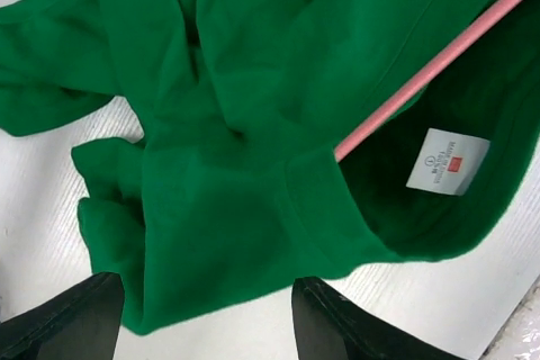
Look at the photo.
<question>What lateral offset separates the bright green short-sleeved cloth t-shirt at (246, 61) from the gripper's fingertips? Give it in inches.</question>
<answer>Right: 0.9 in</answer>
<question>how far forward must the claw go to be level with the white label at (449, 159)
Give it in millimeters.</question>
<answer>81 mm</answer>
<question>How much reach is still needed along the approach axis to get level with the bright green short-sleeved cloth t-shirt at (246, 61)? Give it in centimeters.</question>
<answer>20.2 cm</answer>
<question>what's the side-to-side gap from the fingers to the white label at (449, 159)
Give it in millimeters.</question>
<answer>Right: 115 mm</answer>
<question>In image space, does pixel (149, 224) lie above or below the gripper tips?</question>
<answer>Above</answer>
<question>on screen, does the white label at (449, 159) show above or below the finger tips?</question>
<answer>Above</answer>
